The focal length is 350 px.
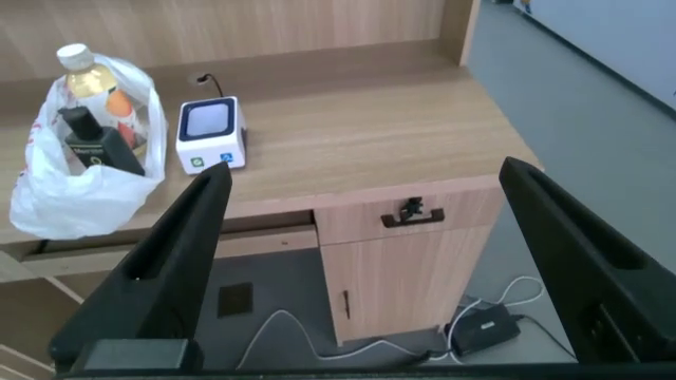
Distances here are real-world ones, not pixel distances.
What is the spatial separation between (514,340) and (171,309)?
126.8 centimetres

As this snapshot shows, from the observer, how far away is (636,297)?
0.068 m

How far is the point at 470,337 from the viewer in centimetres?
106.6

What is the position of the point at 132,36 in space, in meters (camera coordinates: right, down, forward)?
(-0.432, -0.324, 0.727)

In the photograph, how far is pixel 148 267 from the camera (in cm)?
8.2

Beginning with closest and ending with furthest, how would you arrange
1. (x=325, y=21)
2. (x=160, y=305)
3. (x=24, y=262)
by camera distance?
(x=160, y=305) → (x=24, y=262) → (x=325, y=21)

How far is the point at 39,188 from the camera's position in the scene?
39.0cm

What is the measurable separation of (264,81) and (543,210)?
2.243 ft

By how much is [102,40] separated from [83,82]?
0.319 meters

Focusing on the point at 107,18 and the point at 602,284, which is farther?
the point at 107,18

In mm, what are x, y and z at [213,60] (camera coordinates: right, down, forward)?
(-278, -292, 781)

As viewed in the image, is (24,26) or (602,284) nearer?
(602,284)

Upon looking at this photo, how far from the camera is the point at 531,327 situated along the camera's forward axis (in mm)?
1116

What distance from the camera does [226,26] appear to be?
0.735 m

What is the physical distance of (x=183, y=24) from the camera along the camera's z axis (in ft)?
2.368

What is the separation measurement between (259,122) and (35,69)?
22.07 inches

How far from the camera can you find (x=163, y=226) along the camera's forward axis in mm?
91

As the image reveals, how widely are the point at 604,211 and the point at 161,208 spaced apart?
1738 millimetres

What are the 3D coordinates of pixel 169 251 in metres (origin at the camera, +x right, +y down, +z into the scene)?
(-0.042, 0.016, 0.086)

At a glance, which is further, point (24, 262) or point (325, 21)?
point (325, 21)

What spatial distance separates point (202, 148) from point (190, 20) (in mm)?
395

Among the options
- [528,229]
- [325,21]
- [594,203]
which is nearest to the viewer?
[528,229]

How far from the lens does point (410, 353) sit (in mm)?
1041
